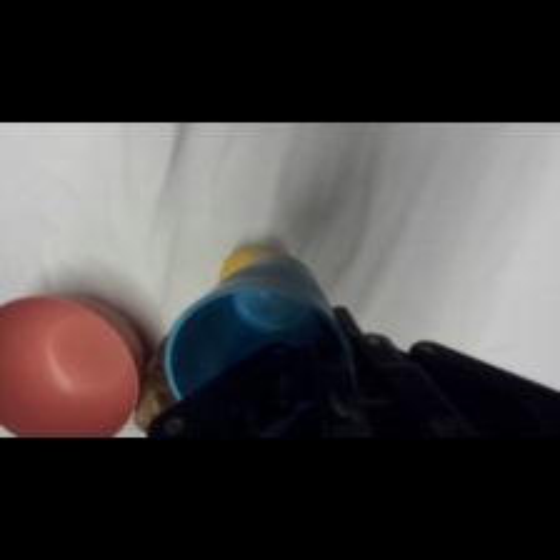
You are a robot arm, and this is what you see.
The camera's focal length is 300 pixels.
dist point (413,258) to the pink bowl @ (63,368)? Measure in cm. 43.2 cm
In this picture, how far from the camera is point (413,258)? Measure in cm. 33.5 cm
What distance is the pink bowl @ (63,368) from the camera at? Measure in cm. 36.7 cm
How far does point (23,388) lie from the point of view of this shot? Measure in cm. 34.5 cm
Depth to point (458,316), please. Measure in cm. 34.9 cm
In this image, is point (116,278) over 70 cm away from the camera? (Y/N) N
